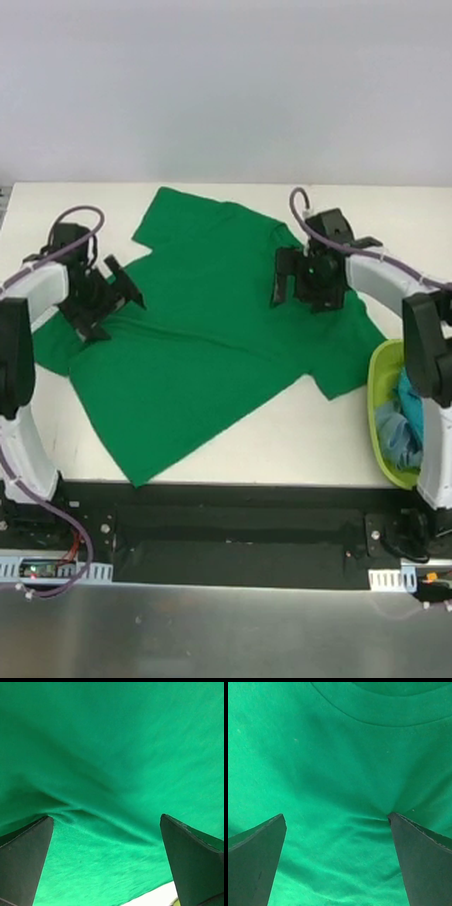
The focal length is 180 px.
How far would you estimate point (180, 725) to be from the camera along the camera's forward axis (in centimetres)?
13.6

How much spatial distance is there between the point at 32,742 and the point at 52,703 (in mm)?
25

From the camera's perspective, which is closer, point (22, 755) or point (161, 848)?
point (22, 755)

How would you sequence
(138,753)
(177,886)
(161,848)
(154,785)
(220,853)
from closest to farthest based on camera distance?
(220,853) < (177,886) < (138,753) < (154,785) < (161,848)

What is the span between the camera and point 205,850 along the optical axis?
0.080 meters

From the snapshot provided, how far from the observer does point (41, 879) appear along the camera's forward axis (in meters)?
0.191

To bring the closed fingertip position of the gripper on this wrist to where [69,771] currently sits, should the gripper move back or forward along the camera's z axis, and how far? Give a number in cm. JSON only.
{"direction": "back", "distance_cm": 2.4}

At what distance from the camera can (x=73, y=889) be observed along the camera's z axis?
23.4 centimetres

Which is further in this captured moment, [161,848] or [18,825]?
[161,848]

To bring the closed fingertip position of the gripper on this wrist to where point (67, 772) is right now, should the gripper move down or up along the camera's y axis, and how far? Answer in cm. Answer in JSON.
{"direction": "up", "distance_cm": 3.4}

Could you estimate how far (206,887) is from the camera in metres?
0.080

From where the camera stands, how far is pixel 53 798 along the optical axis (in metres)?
0.130

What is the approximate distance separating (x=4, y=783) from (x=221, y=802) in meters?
0.243

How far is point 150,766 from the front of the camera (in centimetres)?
15.1

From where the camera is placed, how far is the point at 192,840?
0.304 feet

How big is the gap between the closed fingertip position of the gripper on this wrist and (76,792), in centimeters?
3.2

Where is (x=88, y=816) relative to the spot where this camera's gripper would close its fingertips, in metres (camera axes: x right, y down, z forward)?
(-0.015, 0.000, 0.007)

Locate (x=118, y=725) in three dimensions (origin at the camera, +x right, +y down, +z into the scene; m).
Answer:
(0.004, -0.044, 0.117)

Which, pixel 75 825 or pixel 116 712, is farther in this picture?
pixel 75 825

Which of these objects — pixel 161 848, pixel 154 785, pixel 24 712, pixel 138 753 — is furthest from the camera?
pixel 161 848

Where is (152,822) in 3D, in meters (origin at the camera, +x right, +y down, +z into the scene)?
(0.045, 0.031, 0.203)

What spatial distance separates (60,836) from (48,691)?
11.4 centimetres

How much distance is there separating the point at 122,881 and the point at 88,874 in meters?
0.077

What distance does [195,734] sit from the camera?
5.81 inches

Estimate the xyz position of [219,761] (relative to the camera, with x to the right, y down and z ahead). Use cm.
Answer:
(10.5, -3.1, 18.2)

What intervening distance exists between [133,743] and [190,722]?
0.047 m

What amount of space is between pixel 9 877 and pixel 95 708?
99mm
